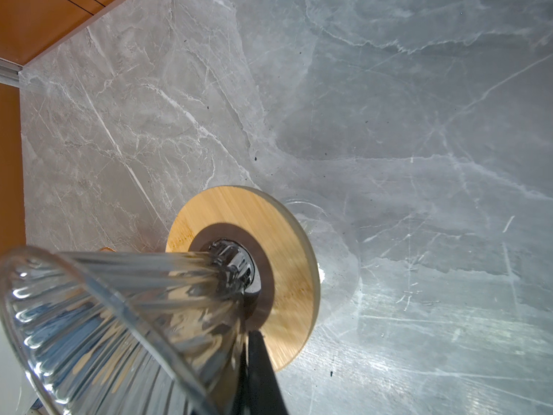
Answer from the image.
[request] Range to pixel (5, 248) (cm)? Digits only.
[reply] 50.7
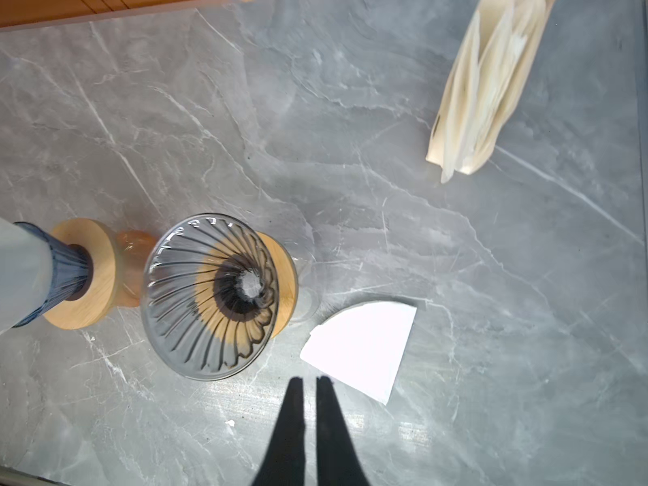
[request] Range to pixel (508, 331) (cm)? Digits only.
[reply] 32.3
